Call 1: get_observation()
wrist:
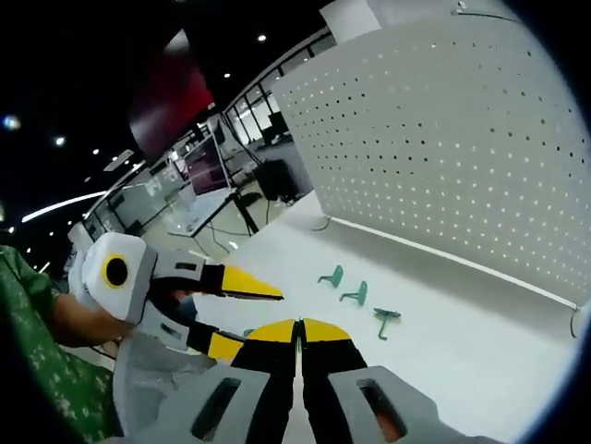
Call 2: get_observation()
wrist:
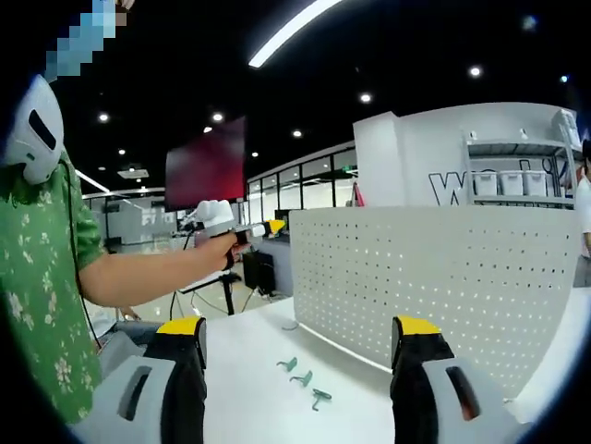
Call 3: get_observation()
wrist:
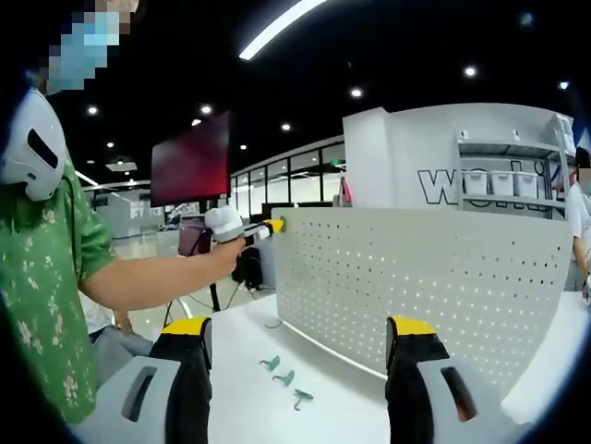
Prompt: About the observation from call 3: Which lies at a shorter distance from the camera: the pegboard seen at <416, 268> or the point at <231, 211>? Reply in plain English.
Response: Should be the pegboard seen at <416, 268>.

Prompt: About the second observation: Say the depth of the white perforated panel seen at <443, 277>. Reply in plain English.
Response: That's 25.1 centimetres.

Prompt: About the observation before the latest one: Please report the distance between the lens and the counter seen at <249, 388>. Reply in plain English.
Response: Close to 30.7 centimetres.

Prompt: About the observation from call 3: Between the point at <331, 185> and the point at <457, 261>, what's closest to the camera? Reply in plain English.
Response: The point at <457, 261>.

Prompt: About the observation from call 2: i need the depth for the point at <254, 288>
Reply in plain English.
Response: Somewhere near 280.9 centimetres.

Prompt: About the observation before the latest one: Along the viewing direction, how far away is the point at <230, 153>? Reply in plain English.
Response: Estimated at 69.7 centimetres.

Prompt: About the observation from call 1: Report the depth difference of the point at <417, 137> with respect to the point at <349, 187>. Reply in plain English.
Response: Approximately -17.9 centimetres.

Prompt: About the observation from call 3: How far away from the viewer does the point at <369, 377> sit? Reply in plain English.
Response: Roughly 32.5 centimetres from the viewpoint.

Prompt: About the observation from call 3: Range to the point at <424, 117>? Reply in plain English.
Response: The camera is 200.0 centimetres from the point at <424, 117>.

